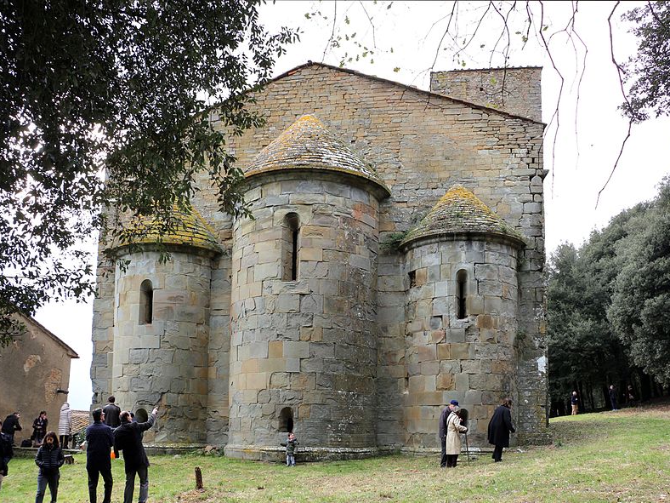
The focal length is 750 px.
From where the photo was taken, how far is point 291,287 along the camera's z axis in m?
16.9

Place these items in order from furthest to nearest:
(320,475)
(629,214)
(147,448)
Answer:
(629,214) → (147,448) → (320,475)

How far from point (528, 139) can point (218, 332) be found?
924cm

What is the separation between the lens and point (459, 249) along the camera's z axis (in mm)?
17478

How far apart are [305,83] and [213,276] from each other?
19.0 feet

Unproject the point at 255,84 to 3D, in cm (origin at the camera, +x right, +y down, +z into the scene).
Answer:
(-127, -266, 1206)

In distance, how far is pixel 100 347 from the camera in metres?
19.9

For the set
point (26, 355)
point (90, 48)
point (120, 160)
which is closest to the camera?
point (90, 48)

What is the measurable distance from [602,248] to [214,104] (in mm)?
34598

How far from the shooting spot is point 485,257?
17414 mm

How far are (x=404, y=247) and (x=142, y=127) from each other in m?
8.91

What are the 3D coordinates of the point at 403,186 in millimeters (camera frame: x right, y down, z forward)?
(1759, -1660, 19371)

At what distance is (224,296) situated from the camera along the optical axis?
19053mm

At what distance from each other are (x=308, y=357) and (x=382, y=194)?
4.81 m

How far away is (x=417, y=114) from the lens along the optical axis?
19.8 m

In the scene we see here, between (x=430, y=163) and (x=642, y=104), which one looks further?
(x=430, y=163)

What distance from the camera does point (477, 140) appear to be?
763 inches

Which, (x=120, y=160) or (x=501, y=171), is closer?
(x=120, y=160)

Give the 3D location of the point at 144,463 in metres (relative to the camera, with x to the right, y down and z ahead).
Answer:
(-2.82, 3.14, 11.21)

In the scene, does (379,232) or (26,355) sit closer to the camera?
(379,232)

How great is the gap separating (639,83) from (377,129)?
758 cm

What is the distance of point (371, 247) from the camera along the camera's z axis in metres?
18.3

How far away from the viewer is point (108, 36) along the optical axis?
10.2 m
